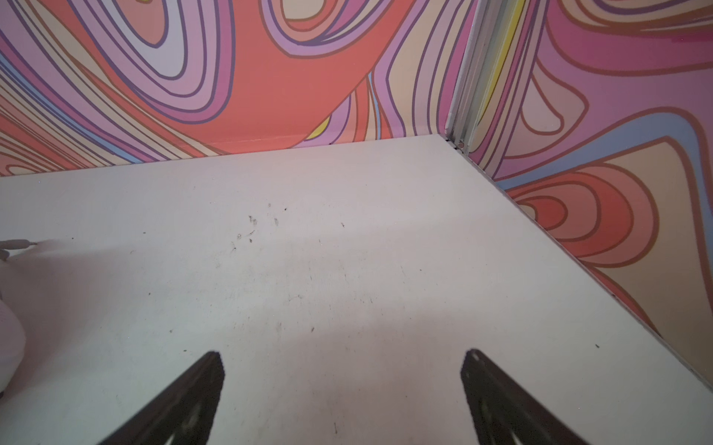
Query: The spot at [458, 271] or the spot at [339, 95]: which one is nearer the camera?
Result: The spot at [458, 271].
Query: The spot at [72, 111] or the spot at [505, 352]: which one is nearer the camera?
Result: The spot at [505, 352].
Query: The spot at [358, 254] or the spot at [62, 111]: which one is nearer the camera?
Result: The spot at [358, 254].
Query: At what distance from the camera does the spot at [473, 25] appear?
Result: 37.1 centimeters.
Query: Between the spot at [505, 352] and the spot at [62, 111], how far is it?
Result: 58.9 centimeters.
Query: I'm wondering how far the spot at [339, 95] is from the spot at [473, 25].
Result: 21.8 centimeters.
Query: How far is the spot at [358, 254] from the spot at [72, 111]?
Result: 45.0 centimeters.
